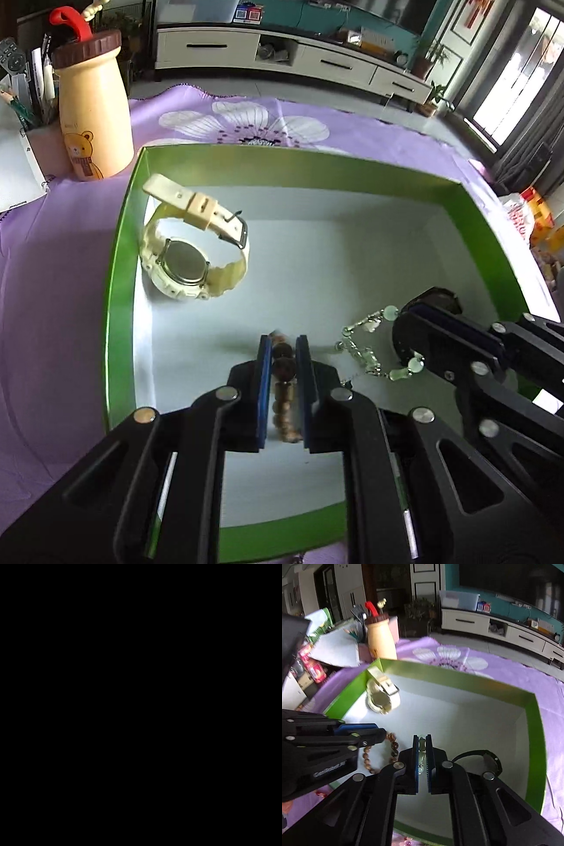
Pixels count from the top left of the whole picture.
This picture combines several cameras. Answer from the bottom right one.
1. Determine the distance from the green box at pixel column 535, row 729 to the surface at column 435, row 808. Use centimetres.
16.4 cm
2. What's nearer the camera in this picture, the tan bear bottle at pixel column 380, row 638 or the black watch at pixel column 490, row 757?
the black watch
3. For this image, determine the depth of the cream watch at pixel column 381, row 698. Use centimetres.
22.5 cm
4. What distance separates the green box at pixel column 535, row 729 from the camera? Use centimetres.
12.7 cm
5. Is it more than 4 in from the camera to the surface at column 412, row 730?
yes
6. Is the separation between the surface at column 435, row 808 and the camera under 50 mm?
no
